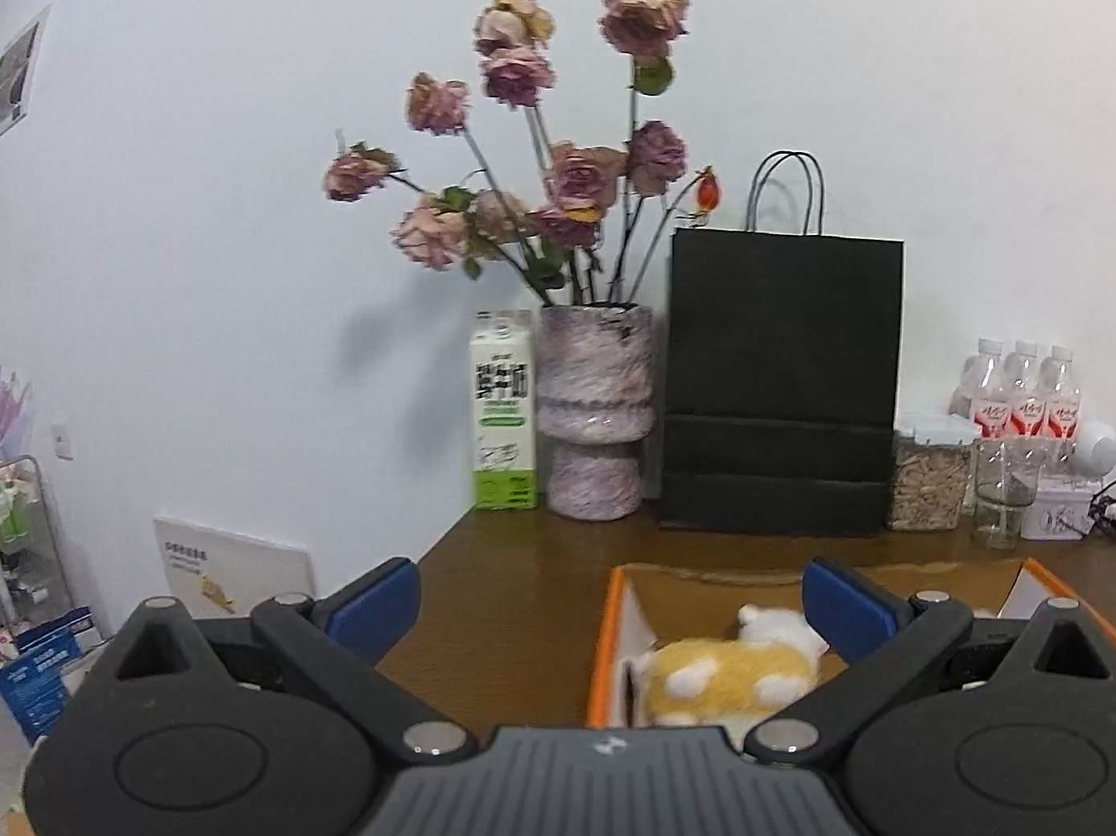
How far would I have to move to get from the seed jar located at [932, 475] to the milk carton located at [503, 411] in a straight line in cm?
Answer:
50.0
How far would I have to move to get from the black paper bag located at [783, 391] to the orange-edged cardboard box located at [606, 640] in a straight line in cm?
Answer:
39.0
I'm wondering whether the milk carton is less wide than 3 cm. (Y/N)
Answer:
N
What's the camera depth reading for the seed jar in cm?
Answer:
61.6
How far into the scene is the milk carton, counting from the camera in cm?
Answer:
68.6
Which is further off, the orange-edged cardboard box or the black paper bag?
Answer:
black paper bag
